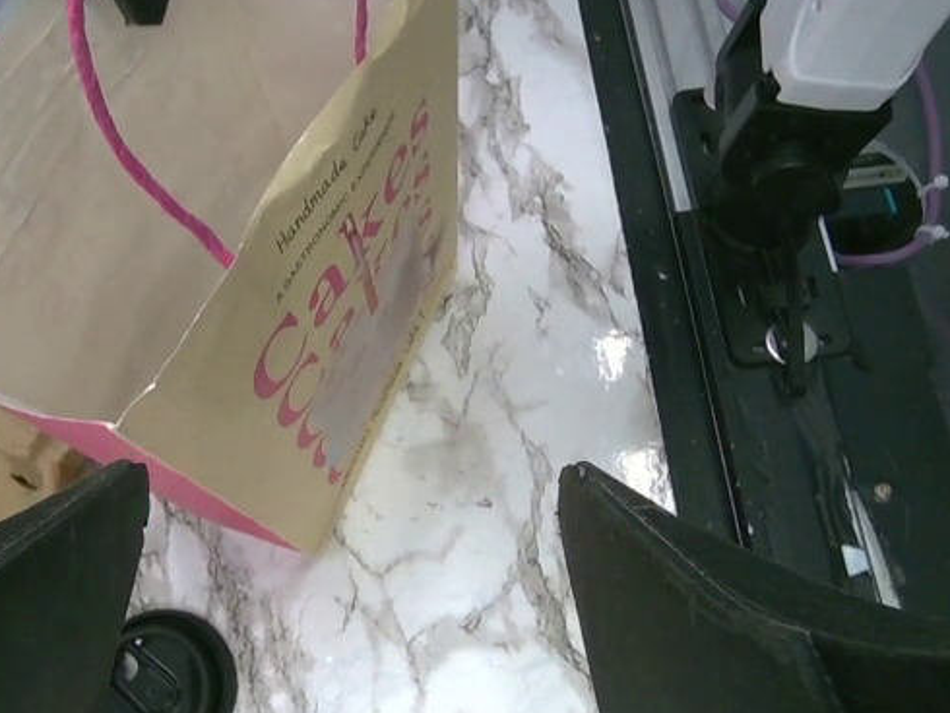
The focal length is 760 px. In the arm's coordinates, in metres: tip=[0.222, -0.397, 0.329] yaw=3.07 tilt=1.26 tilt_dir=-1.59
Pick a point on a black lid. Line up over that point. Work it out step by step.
Black lid: at (169, 702)
Where the gripper would land: (448, 618)
Error right in the picture ≈ -0.154 m
Error up in the picture ≈ -0.045 m
Picture right, in the arm's axes = (cos(yaw), sin(yaw)) = (cos(3.07), sin(3.07)) = (-0.997, 0.072)
Picture up, in the arm's axes = (-sin(yaw), cos(yaw)) = (-0.072, -0.997)
Move = error right × picture right + error up × picture up = -0.154 × (-0.997, 0.072) + (-0.045) × (-0.072, -0.997) = (0.157, 0.034) m
Target = tip + move = (0.222, -0.397) + (0.157, 0.034) = (0.379, -0.363) m
Distance to move = √(0.157² + 0.034²) = 0.161 m
Already lined up (within 0.02 m)? 0.161 ≥ 0.02, so no
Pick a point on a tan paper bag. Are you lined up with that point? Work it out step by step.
Tan paper bag: at (14, 262)
Where the gripper would land: (448, 618)
Error right in the picture ≈ -0.152 m
Error up in the picture ≈ 0.116 m
Picture right, in the arm's axes = (cos(yaw), sin(yaw)) = (cos(3.07), sin(3.07)) = (-0.997, 0.072)
Picture up, in the arm's axes = (-sin(yaw), cos(yaw)) = (-0.072, -0.997)
Move = error right × picture right + error up × picture up = -0.152 × (-0.997, 0.072) + 0.116 × (-0.072, -0.997) = (0.143, -0.127) m
Target = tip + move = (0.222, -0.397) + (0.143, -0.127) = (0.365, -0.524) m
Distance to move = √(0.143² + (-0.127)²) = 0.191 m
Lined up (within 0.02 m)? 0.191 ≥ 0.02, so no
